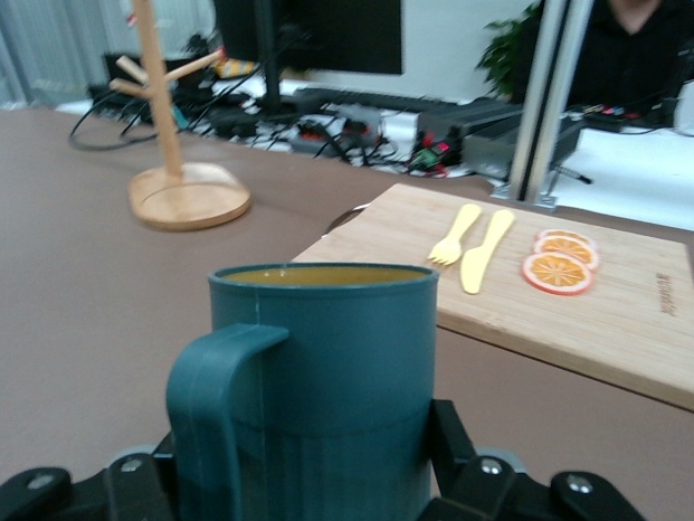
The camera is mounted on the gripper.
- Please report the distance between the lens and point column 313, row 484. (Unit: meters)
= 0.113
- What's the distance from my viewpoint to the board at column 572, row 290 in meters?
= 0.358
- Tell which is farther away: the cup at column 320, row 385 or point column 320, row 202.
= point column 320, row 202
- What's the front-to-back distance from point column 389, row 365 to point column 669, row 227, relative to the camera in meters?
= 0.400
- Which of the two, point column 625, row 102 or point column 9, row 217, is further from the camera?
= point column 625, row 102
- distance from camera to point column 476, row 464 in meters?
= 0.110
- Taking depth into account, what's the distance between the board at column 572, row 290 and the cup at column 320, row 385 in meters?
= 0.316
